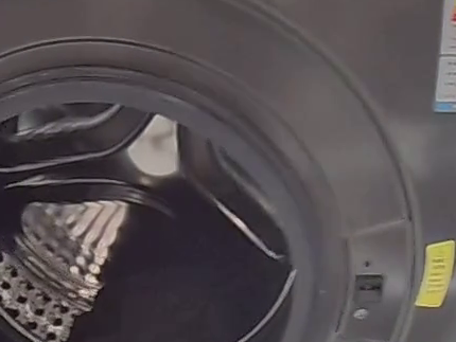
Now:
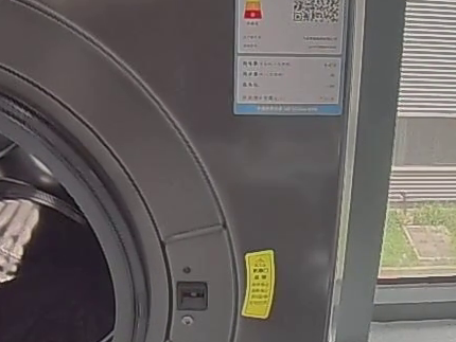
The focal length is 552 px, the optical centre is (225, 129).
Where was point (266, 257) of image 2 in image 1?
[447, 248]
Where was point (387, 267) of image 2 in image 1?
hidden
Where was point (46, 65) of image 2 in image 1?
[250, 62]
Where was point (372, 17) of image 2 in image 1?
hidden
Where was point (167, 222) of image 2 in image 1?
[353, 218]
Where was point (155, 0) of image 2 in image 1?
[369, 1]
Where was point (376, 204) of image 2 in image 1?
hidden
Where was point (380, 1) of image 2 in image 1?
out of view
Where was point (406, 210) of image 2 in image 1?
out of view
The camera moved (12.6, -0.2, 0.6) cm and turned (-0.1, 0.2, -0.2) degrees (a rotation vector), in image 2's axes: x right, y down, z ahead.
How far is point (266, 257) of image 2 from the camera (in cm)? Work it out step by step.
Match in image 1: (447, 248)
Lens distortion: too large to triangulate
Depth: about 36.4 cm
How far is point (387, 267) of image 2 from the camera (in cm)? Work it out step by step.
Match in image 1: hidden, so can't triangulate
Depth: about 108.1 cm
